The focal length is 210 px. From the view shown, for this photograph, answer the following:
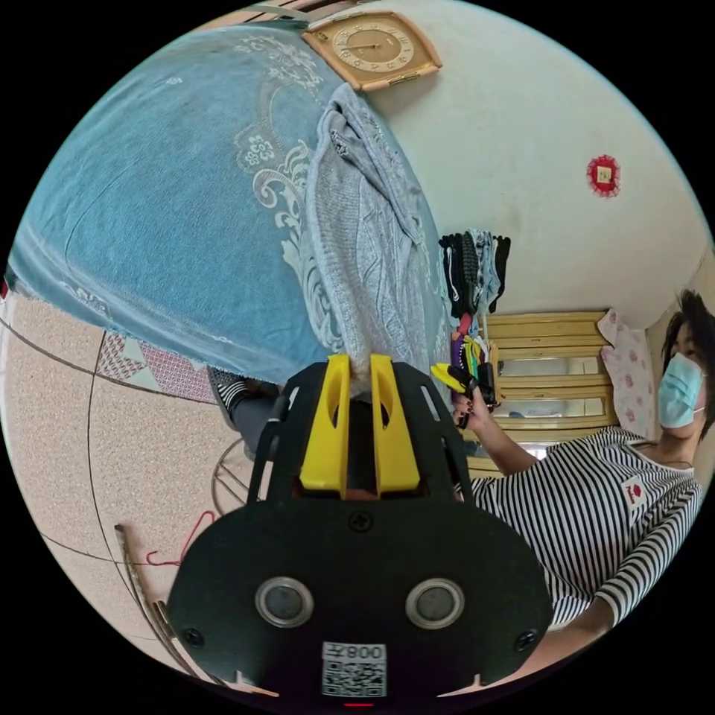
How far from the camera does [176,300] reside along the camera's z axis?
0.148 m

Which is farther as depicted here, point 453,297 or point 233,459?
point 453,297

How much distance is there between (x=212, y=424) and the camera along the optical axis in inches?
27.47

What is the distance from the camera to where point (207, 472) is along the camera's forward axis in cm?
64.6

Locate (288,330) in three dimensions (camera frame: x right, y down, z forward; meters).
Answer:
(-0.091, -0.041, 0.256)

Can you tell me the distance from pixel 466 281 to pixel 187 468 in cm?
168.1

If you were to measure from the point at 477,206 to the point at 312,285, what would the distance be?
4.587 ft

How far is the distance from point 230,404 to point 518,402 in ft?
8.188

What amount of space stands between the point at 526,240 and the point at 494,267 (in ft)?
1.895

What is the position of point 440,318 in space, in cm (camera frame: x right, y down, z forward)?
(45.5, -24.6, 110.0)

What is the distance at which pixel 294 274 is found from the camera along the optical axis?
0.245 m

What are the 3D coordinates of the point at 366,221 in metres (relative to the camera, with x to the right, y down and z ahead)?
(0.015, -0.286, 0.368)

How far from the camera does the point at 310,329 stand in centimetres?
28.1

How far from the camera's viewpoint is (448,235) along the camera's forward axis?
1.229 m

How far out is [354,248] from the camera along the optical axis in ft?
1.160

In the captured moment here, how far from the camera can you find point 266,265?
208 millimetres

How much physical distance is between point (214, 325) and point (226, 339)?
0.111ft

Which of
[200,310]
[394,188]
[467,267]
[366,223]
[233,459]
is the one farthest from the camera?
[467,267]

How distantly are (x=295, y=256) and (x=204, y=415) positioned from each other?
0.759 m

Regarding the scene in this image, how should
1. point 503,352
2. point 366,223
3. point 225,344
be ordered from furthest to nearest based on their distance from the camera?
point 503,352, point 366,223, point 225,344

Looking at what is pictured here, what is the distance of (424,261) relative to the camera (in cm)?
84.6

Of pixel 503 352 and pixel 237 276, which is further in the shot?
pixel 503 352

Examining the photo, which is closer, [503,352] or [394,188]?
[394,188]
